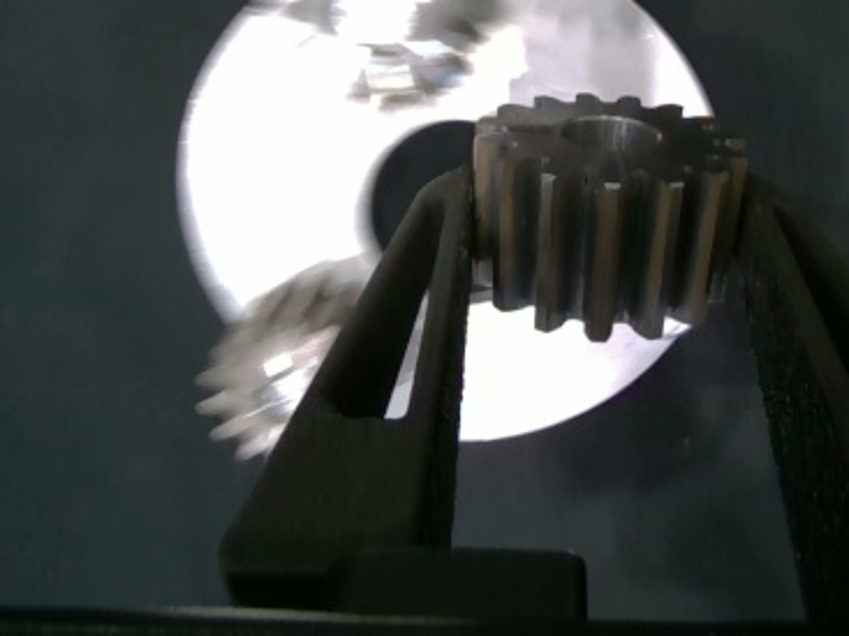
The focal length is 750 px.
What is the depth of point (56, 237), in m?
0.20
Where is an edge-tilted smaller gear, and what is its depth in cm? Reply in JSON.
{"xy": [609, 181], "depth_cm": 10.4}
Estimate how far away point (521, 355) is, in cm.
20.8
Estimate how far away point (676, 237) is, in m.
0.11
